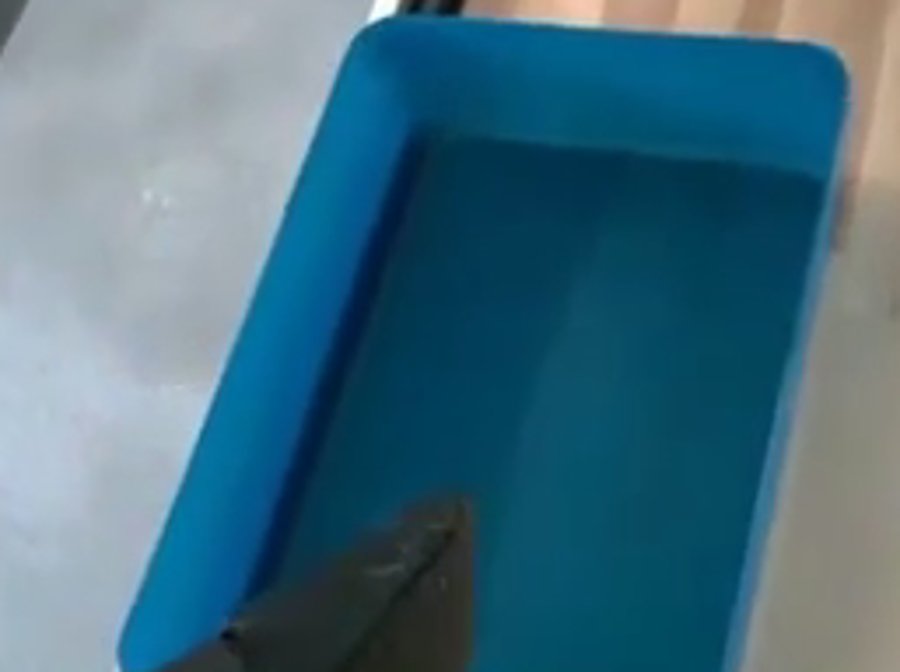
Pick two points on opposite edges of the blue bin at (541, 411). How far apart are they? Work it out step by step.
True size ≈ 18.7 cm
Edge pixels: (249, 307), (777, 463)
Apparent size = √((777 − 249)² + (463 − 307)²) = 551 px
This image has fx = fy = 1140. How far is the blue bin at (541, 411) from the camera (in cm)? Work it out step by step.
Depth = focal length × true size / apparent size = 1140 × 18.7 / 551 = 38.7 cm
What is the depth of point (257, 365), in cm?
38.2
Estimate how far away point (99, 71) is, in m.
1.73
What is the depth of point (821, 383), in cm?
39.7
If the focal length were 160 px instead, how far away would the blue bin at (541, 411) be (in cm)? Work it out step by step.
Depth = focal length × true size / apparent size = 160 × 18.7 / 551 = 5.4 cm
